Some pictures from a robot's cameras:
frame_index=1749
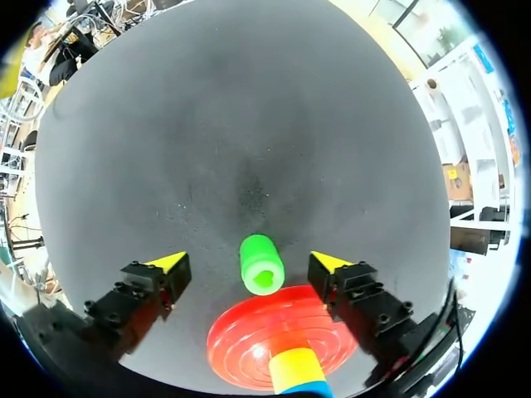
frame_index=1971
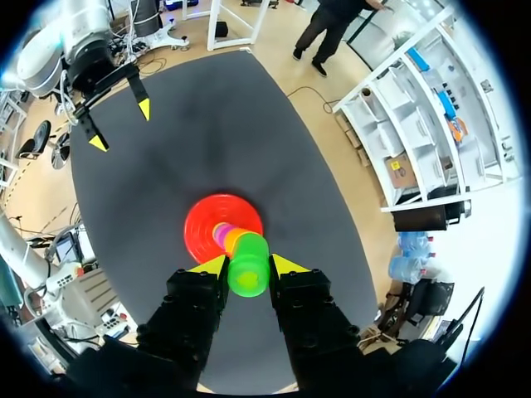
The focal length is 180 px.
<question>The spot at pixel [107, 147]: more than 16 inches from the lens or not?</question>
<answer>No.</answer>
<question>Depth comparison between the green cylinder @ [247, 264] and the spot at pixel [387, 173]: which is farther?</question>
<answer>The spot at pixel [387, 173], I'd say.</answer>
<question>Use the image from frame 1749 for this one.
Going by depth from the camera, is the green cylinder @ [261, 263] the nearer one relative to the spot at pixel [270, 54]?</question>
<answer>Yes.</answer>
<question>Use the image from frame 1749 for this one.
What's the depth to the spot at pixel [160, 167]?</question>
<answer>Roughly 5.3 inches from the viewpoint.</answer>
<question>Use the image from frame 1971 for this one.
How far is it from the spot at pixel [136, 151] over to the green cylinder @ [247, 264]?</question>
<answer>My estimate is 16.6 inches.</answer>
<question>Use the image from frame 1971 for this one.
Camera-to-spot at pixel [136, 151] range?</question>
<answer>Depth: 14.0 inches.</answer>
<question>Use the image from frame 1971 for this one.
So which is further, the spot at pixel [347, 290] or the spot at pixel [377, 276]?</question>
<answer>The spot at pixel [377, 276] is farther.</answer>
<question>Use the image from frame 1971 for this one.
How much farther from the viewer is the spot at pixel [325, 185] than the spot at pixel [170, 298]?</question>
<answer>It's 15.5 inches farther away.</answer>
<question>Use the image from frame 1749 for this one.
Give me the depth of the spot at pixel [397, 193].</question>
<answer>Around 5.6 inches.</answer>
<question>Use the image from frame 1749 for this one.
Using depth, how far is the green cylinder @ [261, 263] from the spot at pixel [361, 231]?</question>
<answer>Roughly 4.3 inches.</answer>
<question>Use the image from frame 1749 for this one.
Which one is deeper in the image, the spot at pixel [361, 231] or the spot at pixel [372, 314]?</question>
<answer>The spot at pixel [361, 231] is deeper.</answer>
